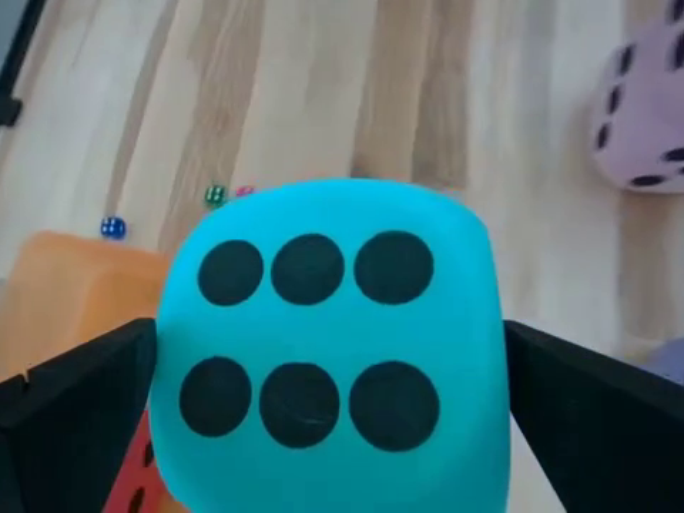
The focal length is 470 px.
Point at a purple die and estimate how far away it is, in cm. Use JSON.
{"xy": [113, 223], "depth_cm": 35.4}
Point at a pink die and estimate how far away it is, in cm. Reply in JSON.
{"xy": [663, 134], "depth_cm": 23.7}
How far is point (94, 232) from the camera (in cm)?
36.9
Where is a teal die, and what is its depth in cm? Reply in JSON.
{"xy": [331, 411], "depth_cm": 9.2}
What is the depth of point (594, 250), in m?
0.292
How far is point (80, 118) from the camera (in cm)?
40.3
